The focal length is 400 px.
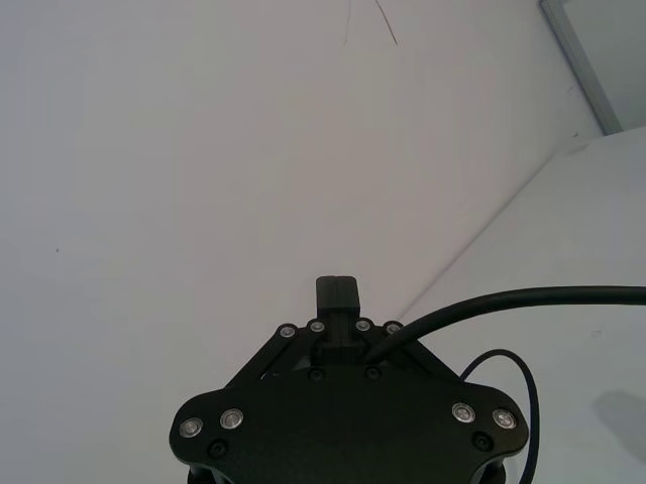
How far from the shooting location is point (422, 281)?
23.03 inches

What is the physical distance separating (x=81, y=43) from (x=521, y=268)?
1.802 ft

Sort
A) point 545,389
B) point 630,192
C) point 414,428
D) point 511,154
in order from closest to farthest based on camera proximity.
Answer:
point 414,428 < point 545,389 < point 630,192 < point 511,154

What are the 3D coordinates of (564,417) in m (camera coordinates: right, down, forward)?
(0.188, 0.135, 0.304)

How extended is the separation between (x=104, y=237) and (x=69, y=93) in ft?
0.46

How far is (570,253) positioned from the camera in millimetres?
478

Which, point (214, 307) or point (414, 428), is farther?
point (214, 307)

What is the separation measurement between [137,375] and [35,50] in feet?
1.06

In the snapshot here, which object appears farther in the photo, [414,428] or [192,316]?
[192,316]

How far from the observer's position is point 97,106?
15.14 inches

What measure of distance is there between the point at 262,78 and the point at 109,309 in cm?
30.7

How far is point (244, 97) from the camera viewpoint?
0.46 meters

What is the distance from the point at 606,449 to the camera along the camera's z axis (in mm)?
271

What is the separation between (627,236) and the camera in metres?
0.45

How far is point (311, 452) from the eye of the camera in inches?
3.86

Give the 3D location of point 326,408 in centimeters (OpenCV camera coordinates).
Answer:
(0.1, 4.6, 10.9)

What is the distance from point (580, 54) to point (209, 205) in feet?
2.42

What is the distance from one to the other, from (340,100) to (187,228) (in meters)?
0.26

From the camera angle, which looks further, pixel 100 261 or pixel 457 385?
pixel 100 261

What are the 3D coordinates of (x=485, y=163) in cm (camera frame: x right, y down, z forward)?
(27.1, -13.3, 65.7)

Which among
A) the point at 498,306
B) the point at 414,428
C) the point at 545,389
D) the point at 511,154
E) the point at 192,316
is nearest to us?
the point at 414,428

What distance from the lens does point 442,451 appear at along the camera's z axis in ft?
0.32

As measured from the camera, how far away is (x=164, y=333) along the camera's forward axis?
1.362ft
